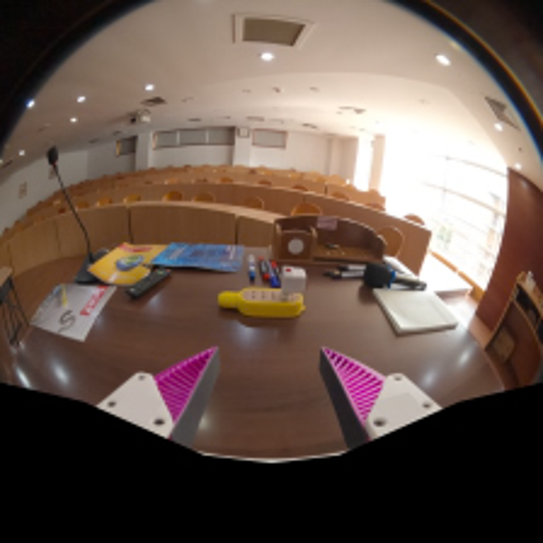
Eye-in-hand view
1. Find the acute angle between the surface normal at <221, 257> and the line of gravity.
2 deg
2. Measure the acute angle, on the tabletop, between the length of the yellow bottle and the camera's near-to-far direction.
84 deg
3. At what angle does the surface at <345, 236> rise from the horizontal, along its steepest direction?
88 deg
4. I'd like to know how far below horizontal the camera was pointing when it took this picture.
28 deg
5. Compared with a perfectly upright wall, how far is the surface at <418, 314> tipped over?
88 deg
